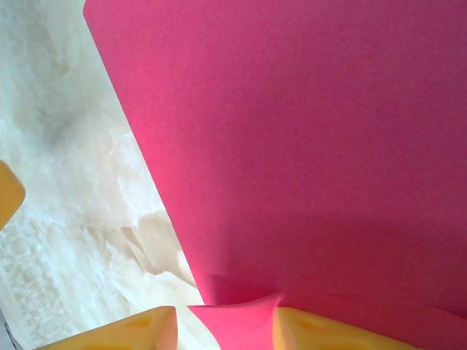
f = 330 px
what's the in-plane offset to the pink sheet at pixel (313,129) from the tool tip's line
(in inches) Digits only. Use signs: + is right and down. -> [0.7, -2.2]
